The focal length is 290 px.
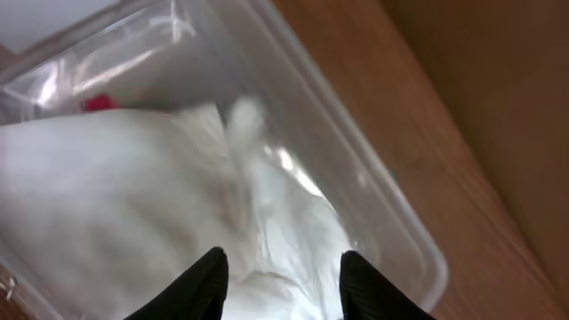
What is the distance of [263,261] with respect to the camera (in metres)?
0.27

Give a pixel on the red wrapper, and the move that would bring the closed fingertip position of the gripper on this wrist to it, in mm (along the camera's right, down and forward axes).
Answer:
(98, 101), offset (-152, -82, 138)

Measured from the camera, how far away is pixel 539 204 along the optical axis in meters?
0.32

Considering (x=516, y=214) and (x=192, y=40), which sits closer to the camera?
(x=192, y=40)

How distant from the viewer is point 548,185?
0.961 ft

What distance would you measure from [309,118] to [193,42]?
0.419 feet

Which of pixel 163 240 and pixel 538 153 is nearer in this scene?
pixel 163 240

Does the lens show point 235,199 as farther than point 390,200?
No

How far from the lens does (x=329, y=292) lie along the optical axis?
0.28 meters

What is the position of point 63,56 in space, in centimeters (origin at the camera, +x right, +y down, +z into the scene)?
(-17.6, -8.3, 22.7)

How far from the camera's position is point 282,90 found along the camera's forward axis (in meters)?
0.28

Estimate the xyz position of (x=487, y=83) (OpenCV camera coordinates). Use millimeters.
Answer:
(200, -77, 283)

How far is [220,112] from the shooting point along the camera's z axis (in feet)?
0.86

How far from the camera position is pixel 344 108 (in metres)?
0.30

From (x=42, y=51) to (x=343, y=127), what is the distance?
0.863 ft

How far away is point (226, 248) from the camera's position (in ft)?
0.85

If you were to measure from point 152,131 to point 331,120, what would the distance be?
168 millimetres

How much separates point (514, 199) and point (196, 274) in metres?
0.40
